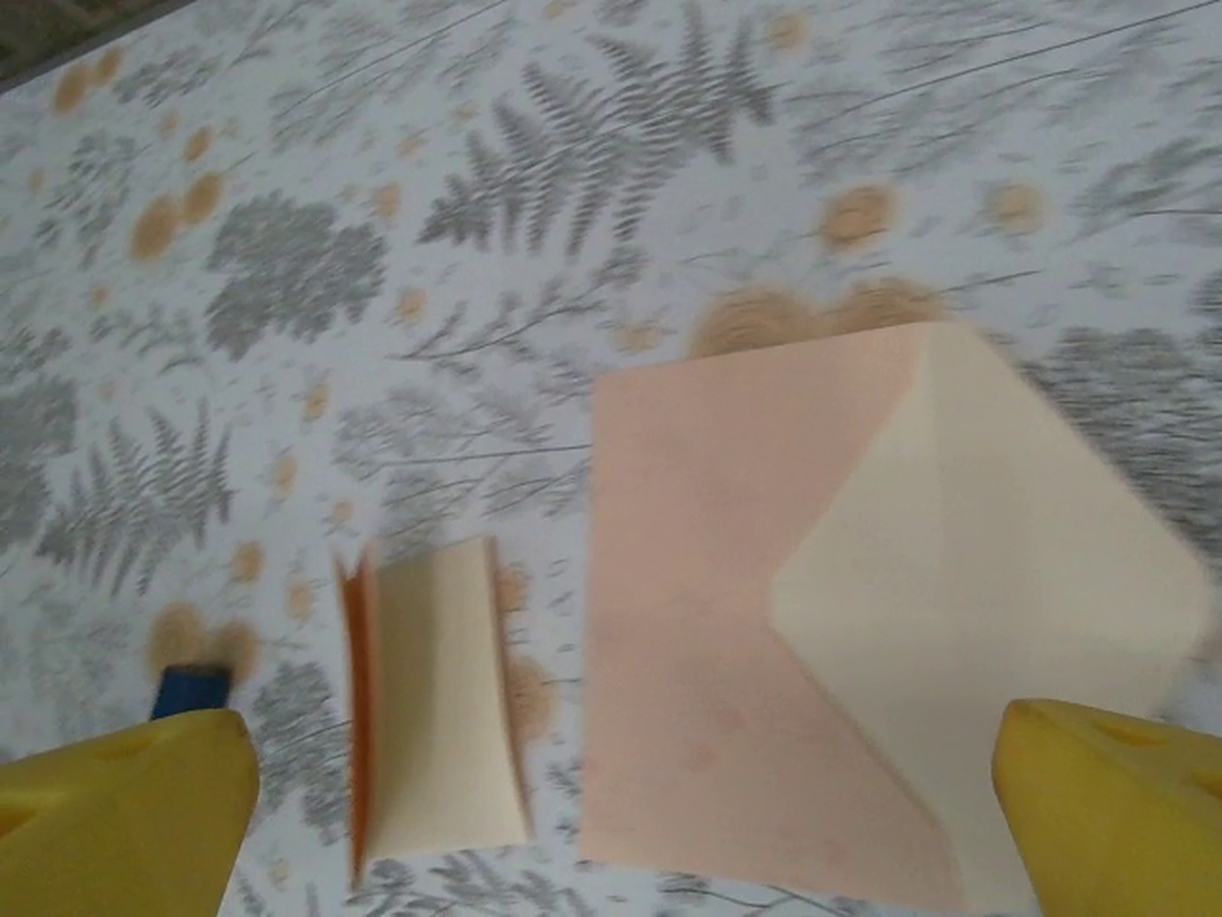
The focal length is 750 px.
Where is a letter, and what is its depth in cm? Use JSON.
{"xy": [430, 717], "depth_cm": 27.3}
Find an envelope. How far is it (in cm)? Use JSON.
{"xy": [726, 633], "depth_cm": 23.1}
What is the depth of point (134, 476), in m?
0.382
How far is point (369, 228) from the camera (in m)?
0.342
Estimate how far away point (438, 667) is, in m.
0.276
